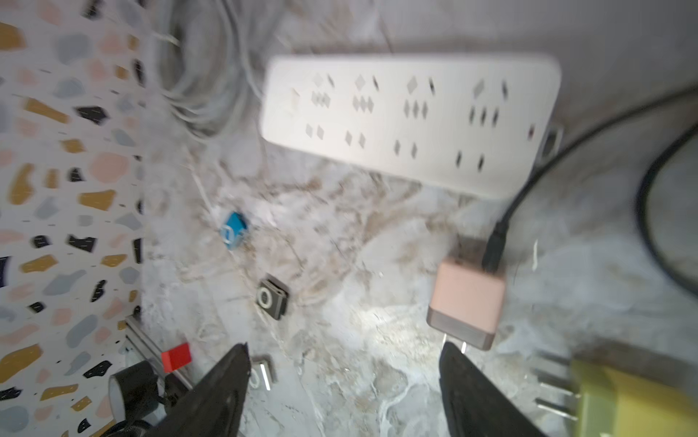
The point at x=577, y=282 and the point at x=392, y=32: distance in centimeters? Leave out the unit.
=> 21.7
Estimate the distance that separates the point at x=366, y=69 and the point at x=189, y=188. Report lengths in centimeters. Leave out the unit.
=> 33.3
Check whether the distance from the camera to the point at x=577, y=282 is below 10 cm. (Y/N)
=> N.
